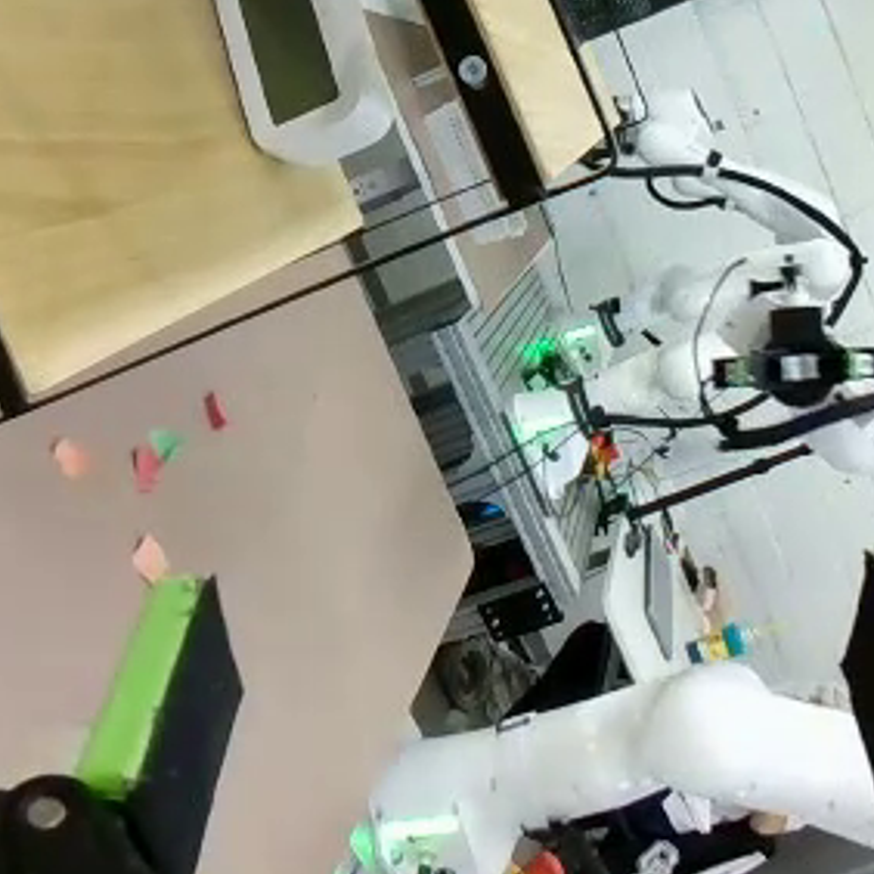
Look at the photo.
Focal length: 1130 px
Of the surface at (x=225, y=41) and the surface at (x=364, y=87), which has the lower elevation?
Of the surface at (x=225, y=41) and the surface at (x=364, y=87), the surface at (x=225, y=41) is lower.
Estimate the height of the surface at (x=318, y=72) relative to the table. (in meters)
Measured up from the table, the surface at (x=318, y=72) is at 0.208 m.
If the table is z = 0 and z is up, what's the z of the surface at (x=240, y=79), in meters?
Relative to the table, the height of the surface at (x=240, y=79) is 0.166 m.
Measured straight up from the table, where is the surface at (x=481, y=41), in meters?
Measured up from the table, the surface at (x=481, y=41) is at 0.338 m.
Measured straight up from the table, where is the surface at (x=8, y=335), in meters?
Measured up from the table, the surface at (x=8, y=335) is at 0.162 m.
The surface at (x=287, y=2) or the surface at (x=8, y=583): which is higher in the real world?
The one that's higher is the surface at (x=287, y=2).
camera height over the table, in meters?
The camera is 0.384 m above the table.
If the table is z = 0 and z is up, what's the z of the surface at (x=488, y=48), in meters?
The surface at (x=488, y=48) is 0.339 m above the table.
